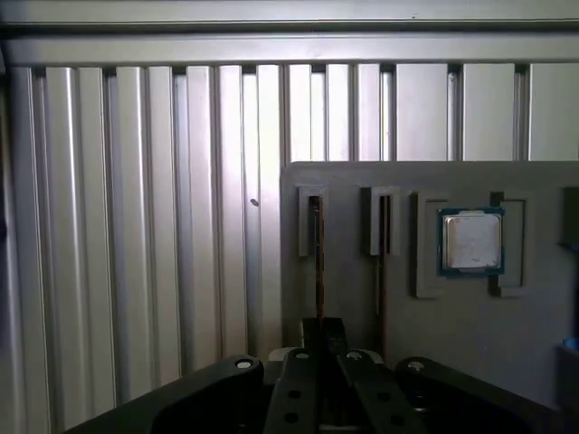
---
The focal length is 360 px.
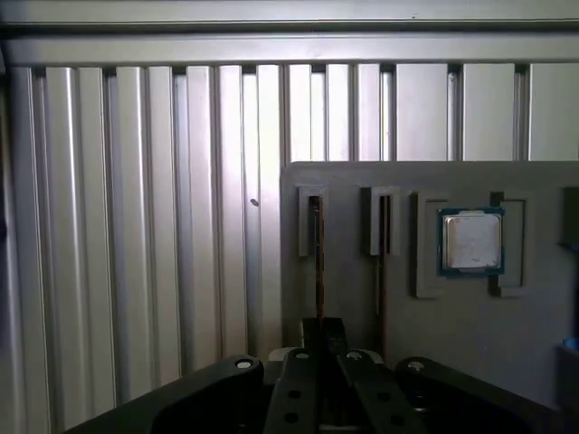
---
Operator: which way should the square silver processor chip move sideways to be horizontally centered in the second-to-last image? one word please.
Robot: left
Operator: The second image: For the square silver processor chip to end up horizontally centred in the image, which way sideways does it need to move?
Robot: left
